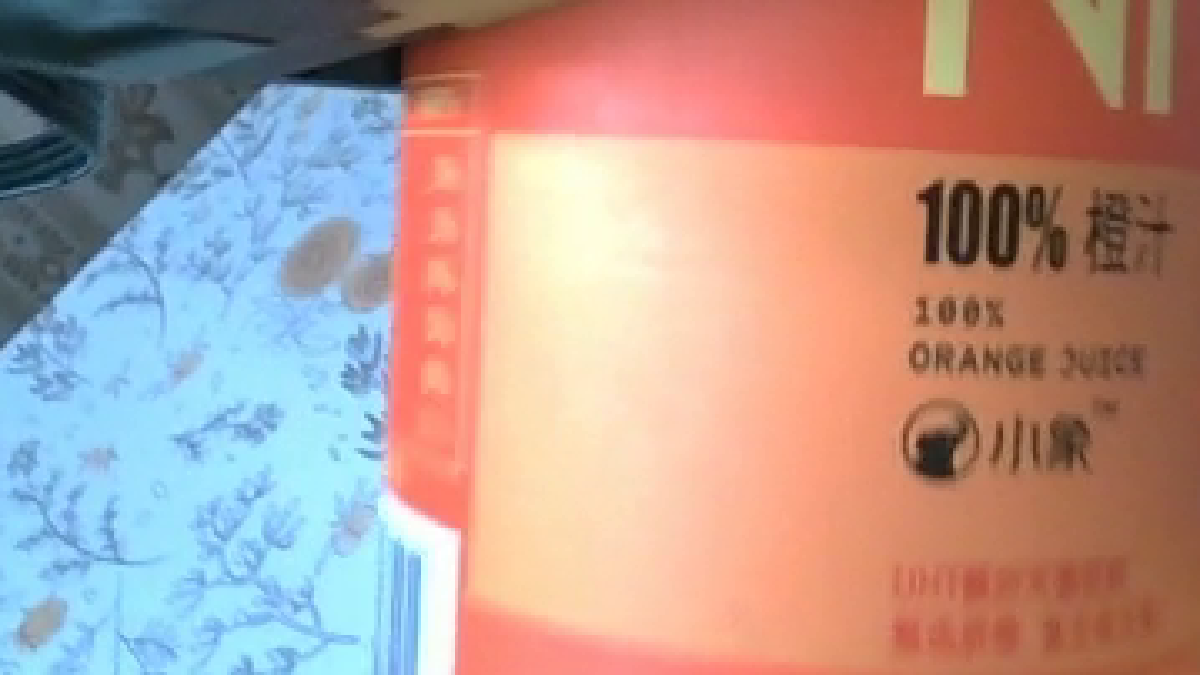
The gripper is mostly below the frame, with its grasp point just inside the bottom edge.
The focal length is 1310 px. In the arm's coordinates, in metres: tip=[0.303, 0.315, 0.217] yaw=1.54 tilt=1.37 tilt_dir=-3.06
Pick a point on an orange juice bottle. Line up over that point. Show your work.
Orange juice bottle: at (800, 456)
Where the gripper would land: (574, 649)
Offset right in the picture ≈ 0.025 m
Offset up in the picture ≈ -0.007 m, ignoring height (the point only appears above the landing spot because of the viewpoint)
Picture right, in the arm's axes = (cos(yaw), sin(yaw)) = (cos(1.54), sin(1.54)) = (0.031, 1.000)
Picture up, in the arm's axes = (-sin(yaw), cos(yaw)) = (-1.000, 0.031)
Move = offset right * picture right + offset up * picture up = 0.025 * (0.031, 1.000) + (-0.007) * (-1.000, 0.031) = (0.008, 0.025) m
Goal = tip + move = (0.303, 0.315) + (0.008, 0.025) = (0.311, 0.340) m
Length of the move = sqrt(0.008^2 + 0.025^2) = 0.026 m
Lined up before the move (within 0.02 m)? 0.026 >= 0.02, so no
